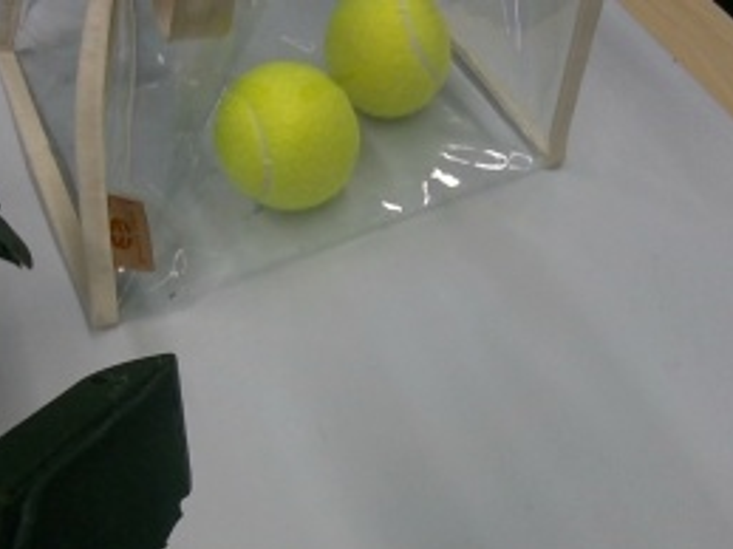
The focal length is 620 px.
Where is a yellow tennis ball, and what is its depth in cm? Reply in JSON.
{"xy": [284, 128], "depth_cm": 27.1}
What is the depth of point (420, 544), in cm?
24.0
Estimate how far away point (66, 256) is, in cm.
28.4
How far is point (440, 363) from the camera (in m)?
0.279
